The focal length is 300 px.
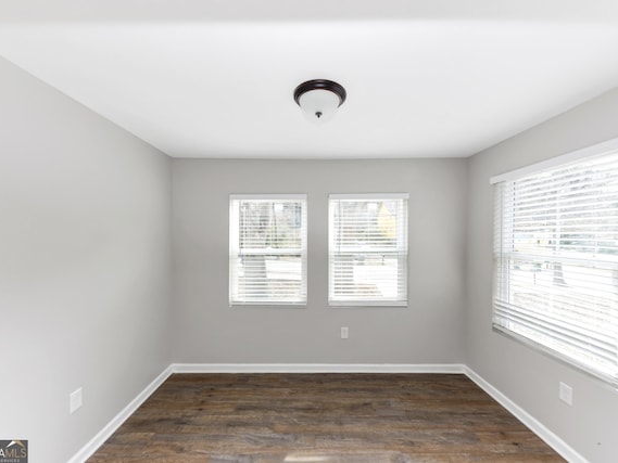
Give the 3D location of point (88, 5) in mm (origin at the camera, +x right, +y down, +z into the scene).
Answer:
(-813, -832, 1085)

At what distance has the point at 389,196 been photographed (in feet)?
10.9

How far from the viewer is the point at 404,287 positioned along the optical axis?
3.35 metres

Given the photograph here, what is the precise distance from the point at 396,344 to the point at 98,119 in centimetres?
346

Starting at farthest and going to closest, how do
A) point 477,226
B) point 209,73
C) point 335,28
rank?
1. point 477,226
2. point 209,73
3. point 335,28

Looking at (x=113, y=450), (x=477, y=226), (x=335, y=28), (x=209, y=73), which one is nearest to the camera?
(x=335, y=28)

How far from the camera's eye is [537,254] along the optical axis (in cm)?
239

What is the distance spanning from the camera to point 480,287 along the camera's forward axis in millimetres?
3092

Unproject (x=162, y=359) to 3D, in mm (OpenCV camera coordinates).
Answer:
(-1554, 1356, 3125)

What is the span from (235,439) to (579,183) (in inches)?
119

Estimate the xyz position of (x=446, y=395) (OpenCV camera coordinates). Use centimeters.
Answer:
(132, 157, 286)

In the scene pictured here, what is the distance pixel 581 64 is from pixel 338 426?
278cm

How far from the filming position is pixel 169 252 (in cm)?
327

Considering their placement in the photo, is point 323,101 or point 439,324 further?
point 439,324

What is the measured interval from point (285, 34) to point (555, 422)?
3024 millimetres

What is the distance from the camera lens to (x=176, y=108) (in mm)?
2022

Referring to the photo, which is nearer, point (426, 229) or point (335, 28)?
point (335, 28)

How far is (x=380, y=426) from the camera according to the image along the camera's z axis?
238 centimetres

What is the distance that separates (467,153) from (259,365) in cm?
323

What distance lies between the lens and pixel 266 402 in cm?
270

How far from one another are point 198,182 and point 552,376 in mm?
3606

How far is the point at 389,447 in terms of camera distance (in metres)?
2.14

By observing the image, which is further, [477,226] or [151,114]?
[477,226]
